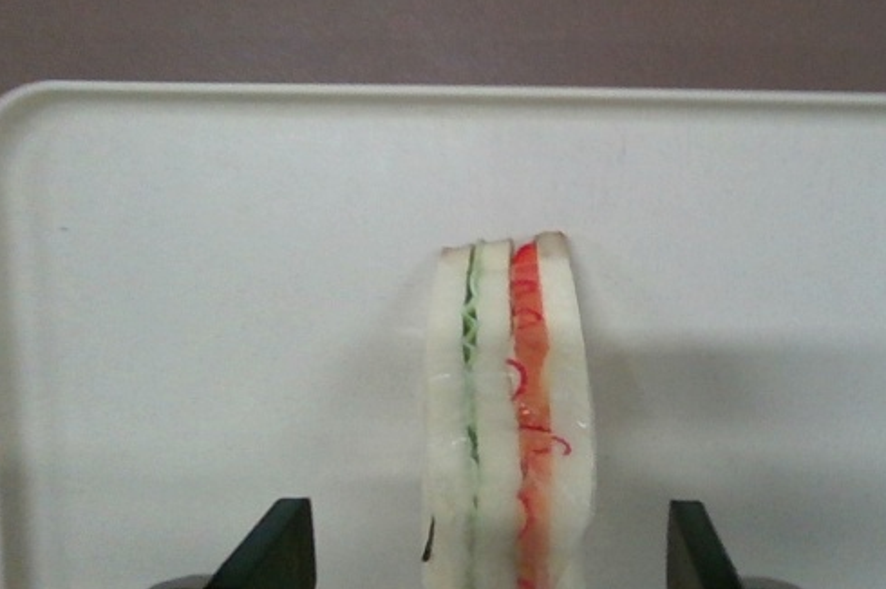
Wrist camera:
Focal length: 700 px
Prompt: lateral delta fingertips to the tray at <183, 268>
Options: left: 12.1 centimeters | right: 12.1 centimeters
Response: left: 12.1 centimeters

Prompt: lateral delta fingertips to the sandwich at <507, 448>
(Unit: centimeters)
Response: Right: 0.1 centimeters

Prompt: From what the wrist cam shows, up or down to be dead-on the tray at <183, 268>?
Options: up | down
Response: up

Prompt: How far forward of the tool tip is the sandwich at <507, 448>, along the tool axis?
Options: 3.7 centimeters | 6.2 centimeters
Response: 3.7 centimeters

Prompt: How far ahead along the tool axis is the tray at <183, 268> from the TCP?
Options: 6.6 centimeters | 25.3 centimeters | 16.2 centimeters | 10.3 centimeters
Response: 10.3 centimeters

